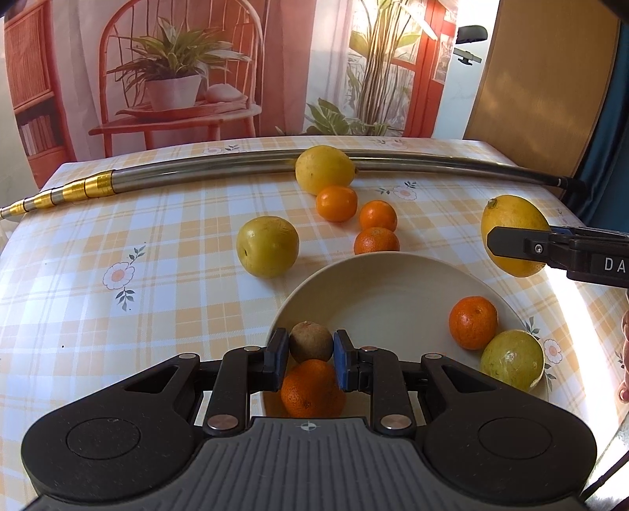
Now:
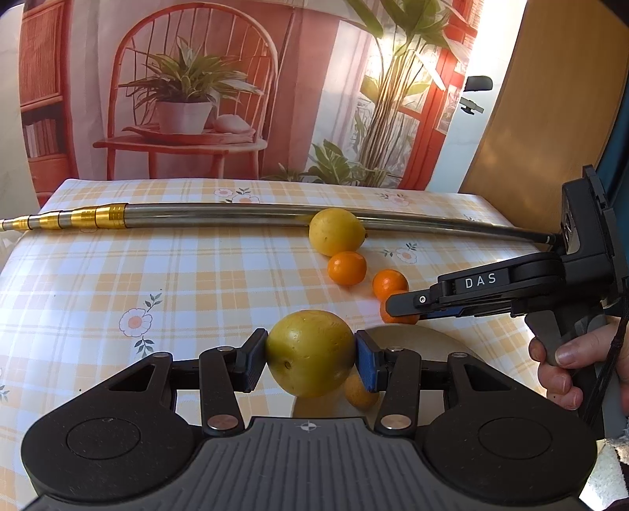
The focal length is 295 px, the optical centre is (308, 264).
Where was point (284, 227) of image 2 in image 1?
[272, 173]
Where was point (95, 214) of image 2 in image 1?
[84, 185]
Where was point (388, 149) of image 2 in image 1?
[386, 102]
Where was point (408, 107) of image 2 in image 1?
[401, 58]
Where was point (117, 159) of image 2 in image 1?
[114, 143]
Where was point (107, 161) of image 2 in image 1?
[105, 146]
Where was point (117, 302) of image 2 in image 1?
[103, 260]
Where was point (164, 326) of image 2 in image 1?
[145, 276]
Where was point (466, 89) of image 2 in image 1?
[460, 39]
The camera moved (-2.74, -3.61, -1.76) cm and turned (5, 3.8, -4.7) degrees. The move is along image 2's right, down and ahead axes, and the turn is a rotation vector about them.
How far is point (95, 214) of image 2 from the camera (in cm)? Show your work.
Match in image 1: (84, 185)
Lens distortion: too large to triangulate
Depth by eye ≈ 27.6 cm
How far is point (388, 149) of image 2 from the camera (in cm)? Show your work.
Match in image 1: (386, 102)
Lens distortion: too large to triangulate
Depth by eye ≈ 74.2 cm
